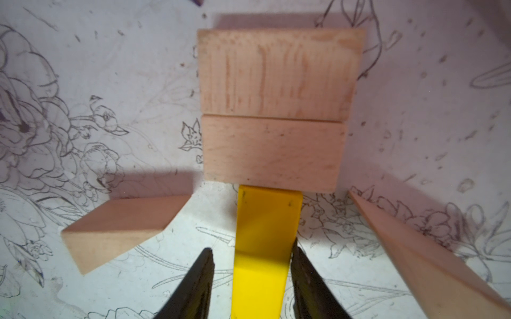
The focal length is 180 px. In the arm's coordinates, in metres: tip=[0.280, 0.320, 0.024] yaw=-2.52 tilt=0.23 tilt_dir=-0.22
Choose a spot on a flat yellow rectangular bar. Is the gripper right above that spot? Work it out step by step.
Flat yellow rectangular bar: pixel (265, 234)
Going straight down, the gripper lands at: (252, 258)
Gap right in the picture ≈ 0.006 m
Gap up in the picture ≈ 0.015 m
Picture right, in the arm's axes = (cos(yaw), sin(yaw)) = (cos(-2.52), sin(-2.52)) = (-0.813, -0.582)
Picture up, in the arm's axes = (-sin(yaw), cos(yaw)) = (0.582, -0.813)
Move = gap right × picture right + gap up × picture up = 0.006 × (-0.813, -0.582) + 0.015 × (0.582, -0.813) = (0.004, -0.016) m
Goal = tip + move = (0.280, 0.320) + (0.004, -0.016) = (0.284, 0.304) m
Length of the move = √(0.004² + (-0.016)²) = 0.016 m
Lined up (within 0.02 m)? 0.016 < 0.02, so yes
